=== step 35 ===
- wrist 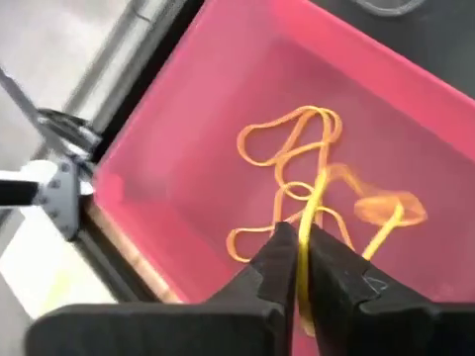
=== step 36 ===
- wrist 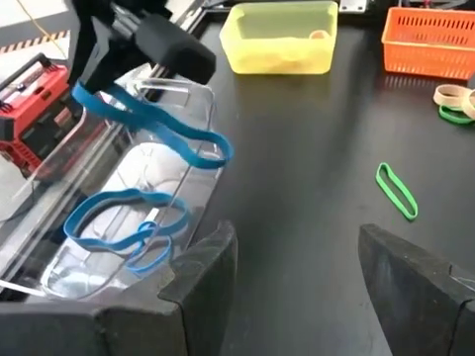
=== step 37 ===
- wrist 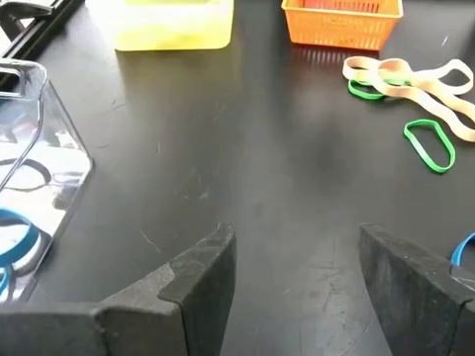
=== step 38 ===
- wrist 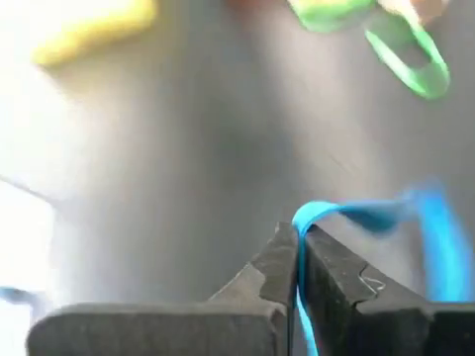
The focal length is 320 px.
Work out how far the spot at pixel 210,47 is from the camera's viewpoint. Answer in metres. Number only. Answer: 0.312
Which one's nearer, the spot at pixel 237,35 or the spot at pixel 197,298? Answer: spot at pixel 197,298
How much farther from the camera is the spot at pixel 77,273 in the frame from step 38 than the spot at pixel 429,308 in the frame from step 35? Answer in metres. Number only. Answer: 0.233
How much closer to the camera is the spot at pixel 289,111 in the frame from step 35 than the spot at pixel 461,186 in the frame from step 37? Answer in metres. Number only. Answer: 0.048
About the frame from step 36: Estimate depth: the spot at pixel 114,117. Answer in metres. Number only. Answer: 0.312
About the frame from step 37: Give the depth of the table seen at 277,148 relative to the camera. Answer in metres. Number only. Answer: 0.348
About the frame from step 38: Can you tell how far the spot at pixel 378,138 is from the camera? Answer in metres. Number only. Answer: 0.232
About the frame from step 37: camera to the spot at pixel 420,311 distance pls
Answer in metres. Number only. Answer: 0.064
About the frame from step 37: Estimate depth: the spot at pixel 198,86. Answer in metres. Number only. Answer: 0.419
